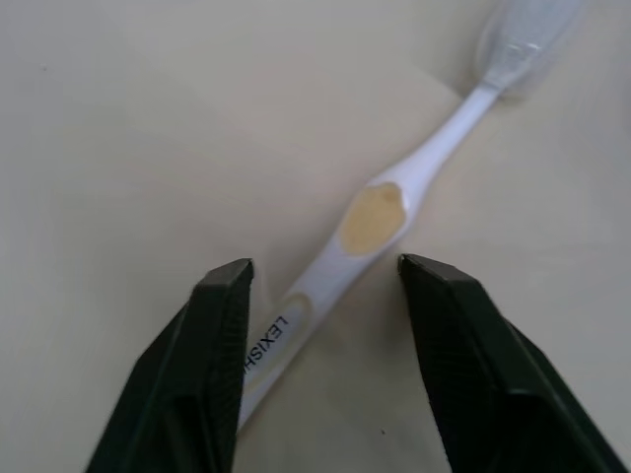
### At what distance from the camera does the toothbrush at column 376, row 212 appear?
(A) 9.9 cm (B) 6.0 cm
A

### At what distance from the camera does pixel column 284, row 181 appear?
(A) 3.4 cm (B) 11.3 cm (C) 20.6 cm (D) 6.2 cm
B

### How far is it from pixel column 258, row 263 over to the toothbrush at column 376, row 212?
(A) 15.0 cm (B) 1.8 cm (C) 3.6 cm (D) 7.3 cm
C

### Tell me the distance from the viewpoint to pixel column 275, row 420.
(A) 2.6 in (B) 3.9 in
B

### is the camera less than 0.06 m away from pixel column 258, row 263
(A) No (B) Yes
A

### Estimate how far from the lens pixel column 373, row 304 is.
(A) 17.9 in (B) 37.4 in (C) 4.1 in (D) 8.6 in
C

